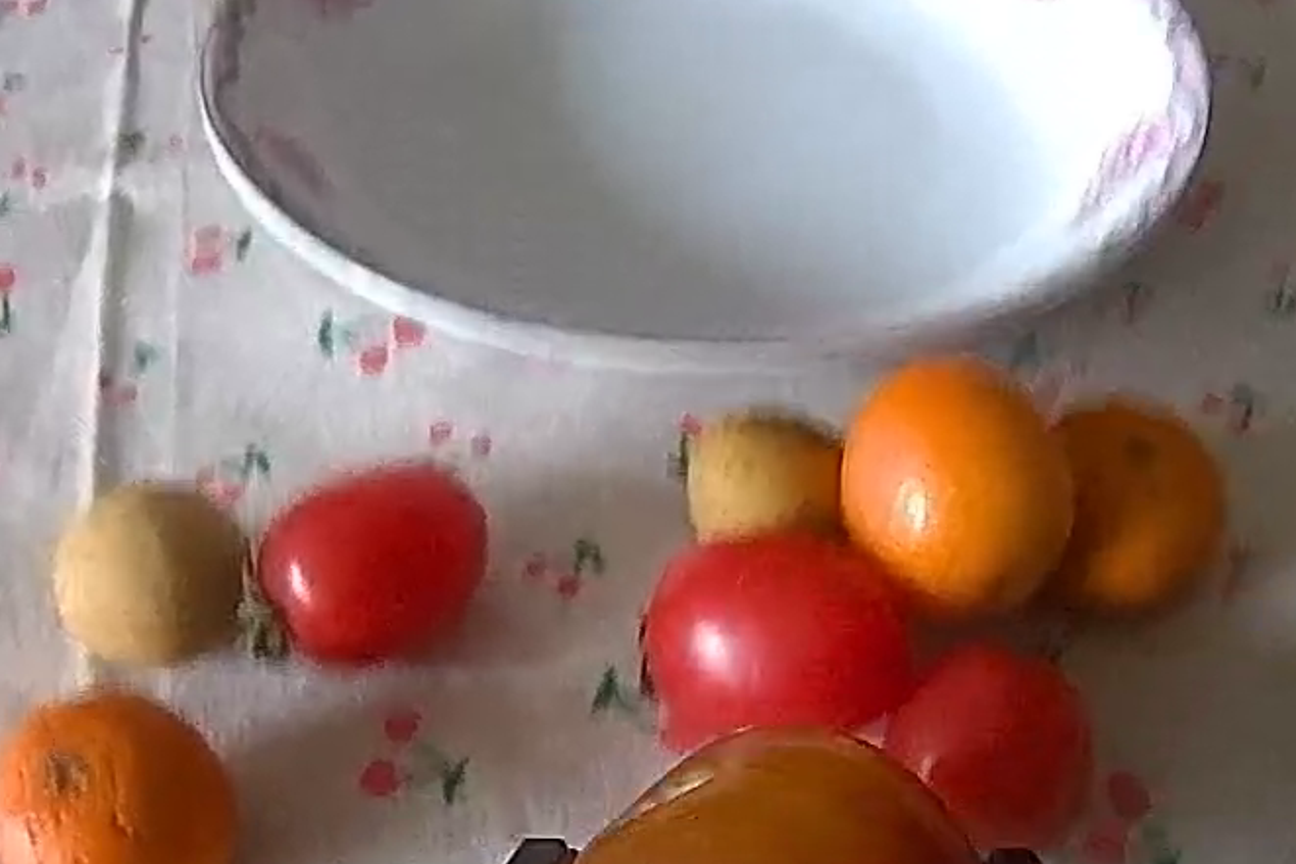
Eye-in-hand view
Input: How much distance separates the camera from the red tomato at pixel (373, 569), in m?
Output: That's 0.190 m.
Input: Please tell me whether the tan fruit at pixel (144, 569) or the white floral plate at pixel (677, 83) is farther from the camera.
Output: It would be the white floral plate.
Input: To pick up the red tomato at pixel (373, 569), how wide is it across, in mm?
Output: Somewhere near 33 mm.
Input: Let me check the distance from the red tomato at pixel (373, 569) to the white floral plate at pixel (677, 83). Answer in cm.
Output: Around 13.7 cm.
